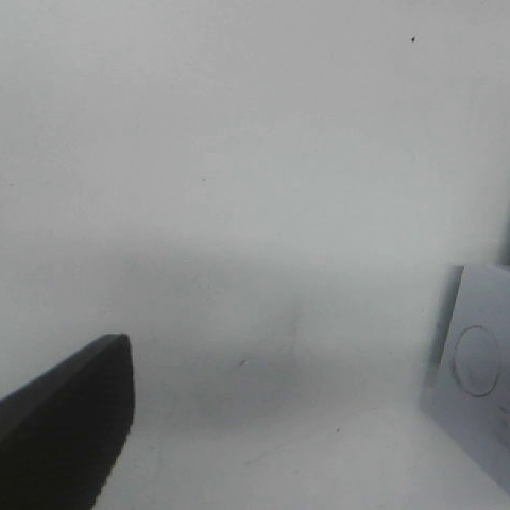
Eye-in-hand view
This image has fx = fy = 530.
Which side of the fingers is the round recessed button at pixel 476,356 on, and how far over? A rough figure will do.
About 8 cm right.
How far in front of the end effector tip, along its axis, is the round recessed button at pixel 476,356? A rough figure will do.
Roughly 14 cm ahead of the tips.
